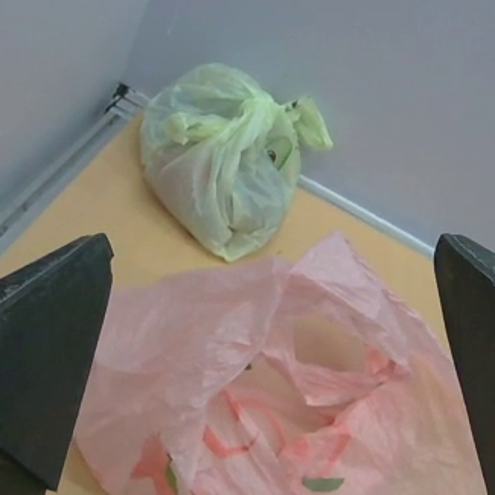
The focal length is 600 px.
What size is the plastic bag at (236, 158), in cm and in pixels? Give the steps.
Actual span ≈ 21.2 cm
Opposite edges: (149, 102), (291, 194)
Span in the image = √((291 - 149)² + (194 - 102)²) = 169 px
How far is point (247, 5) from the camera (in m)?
0.789
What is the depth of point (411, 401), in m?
0.547
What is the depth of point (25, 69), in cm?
53.6
